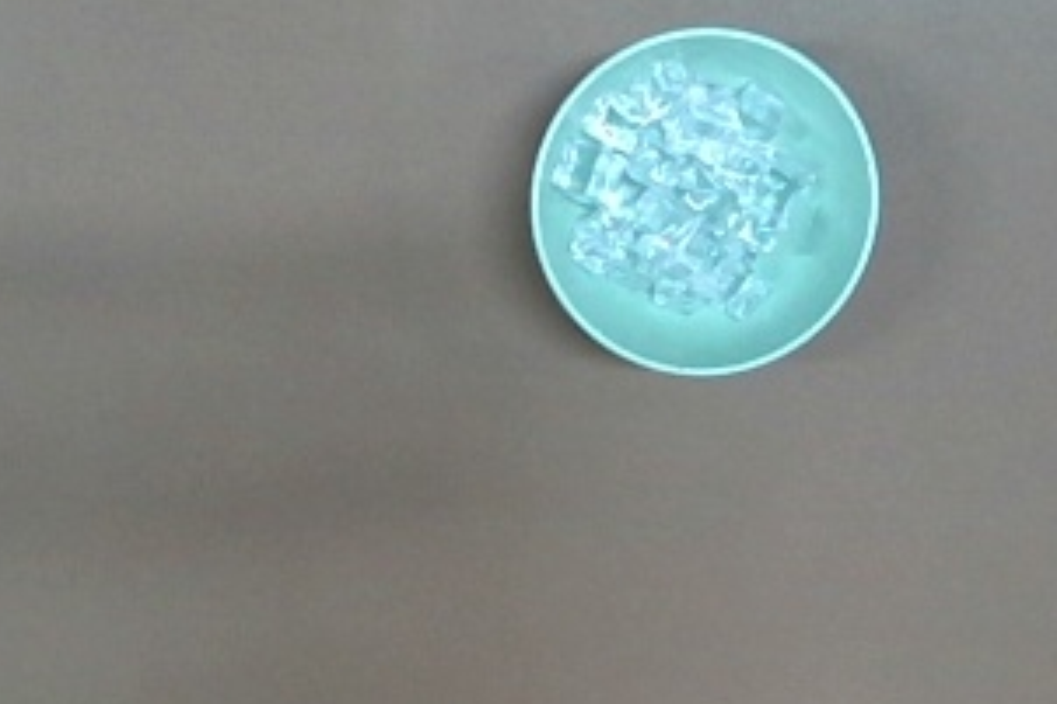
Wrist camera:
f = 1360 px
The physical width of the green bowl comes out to 13.7 centimeters.
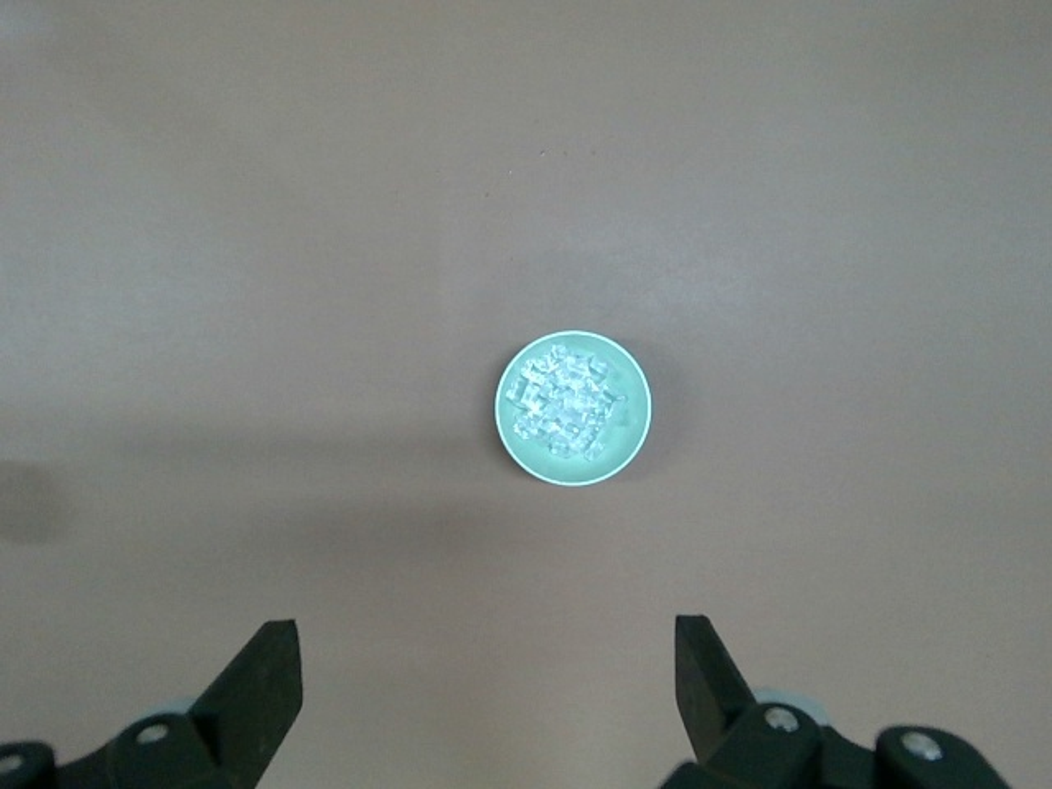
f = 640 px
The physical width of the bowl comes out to 13.6 centimeters.
